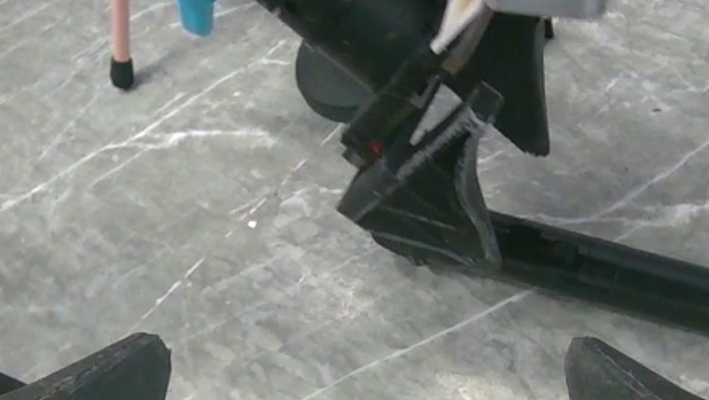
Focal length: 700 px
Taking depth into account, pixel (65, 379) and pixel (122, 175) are 49 cm apart.
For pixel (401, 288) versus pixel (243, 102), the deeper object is pixel (243, 102).
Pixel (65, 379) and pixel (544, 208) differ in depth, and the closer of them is pixel (65, 379).
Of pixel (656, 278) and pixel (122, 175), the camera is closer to pixel (656, 278).
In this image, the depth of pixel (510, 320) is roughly 40 cm.
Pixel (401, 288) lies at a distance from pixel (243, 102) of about 22 cm.
